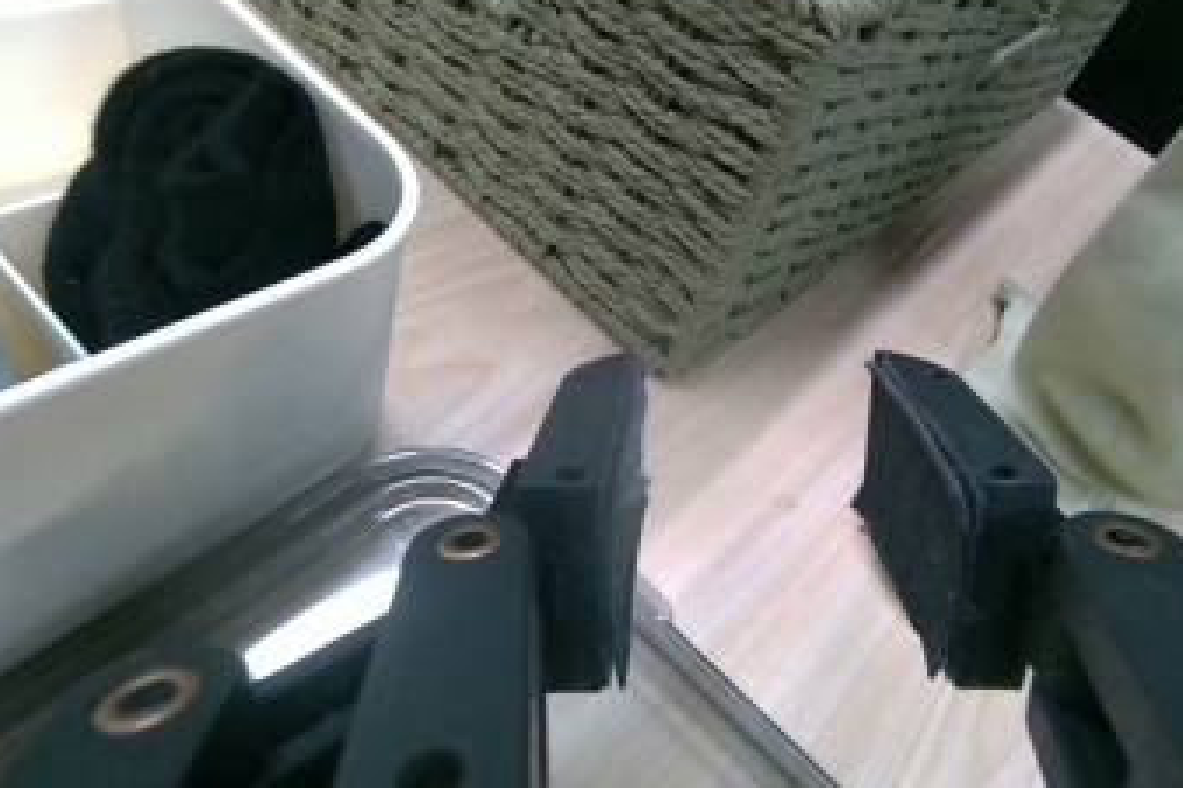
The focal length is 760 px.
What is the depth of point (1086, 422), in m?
0.246
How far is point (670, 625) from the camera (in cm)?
18.5
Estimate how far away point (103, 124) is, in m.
0.140
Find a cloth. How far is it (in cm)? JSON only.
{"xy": [194, 218], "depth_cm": 12.6}
